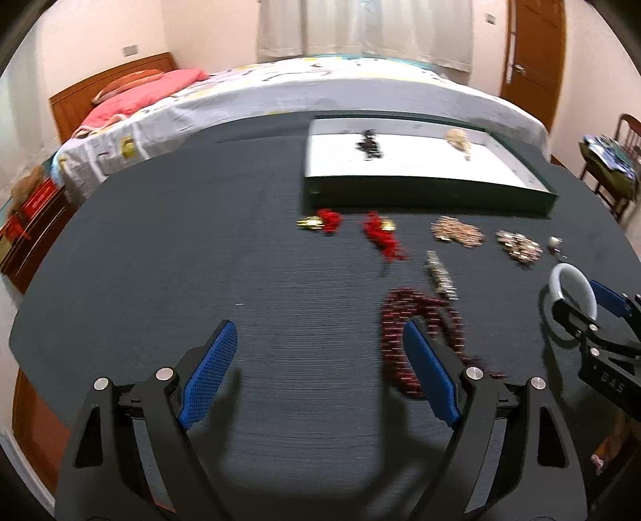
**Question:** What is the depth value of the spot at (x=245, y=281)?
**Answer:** Around 19 centimetres.

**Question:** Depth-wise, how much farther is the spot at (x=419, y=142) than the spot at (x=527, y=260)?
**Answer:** About 18 centimetres further away.

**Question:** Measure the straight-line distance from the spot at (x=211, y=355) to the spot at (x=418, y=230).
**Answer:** That's roughly 20 centimetres.

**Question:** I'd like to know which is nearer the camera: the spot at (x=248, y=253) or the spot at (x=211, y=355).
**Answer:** Looks like the spot at (x=211, y=355).

